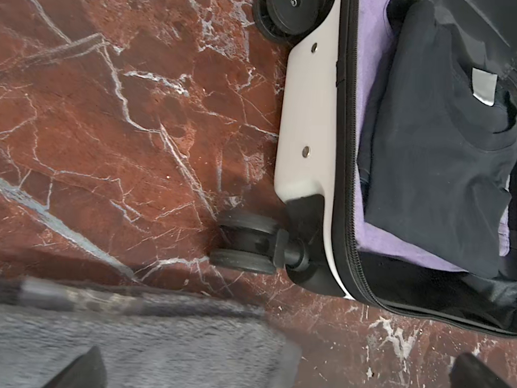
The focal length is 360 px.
If the robot picked up the purple garment @ (375,37), it would carry it to the black suitcase wheel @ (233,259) by moving it to the left in the frame.
Answer: to be horizontally centred in the photo, the black garment @ (446,141) moves left.
Vertical direction of the black suitcase wheel from the black garment @ (446,141) in the frame: down
Toward the purple garment @ (375,37), the black garment @ (446,141) must move in the image in this vertical direction: up.
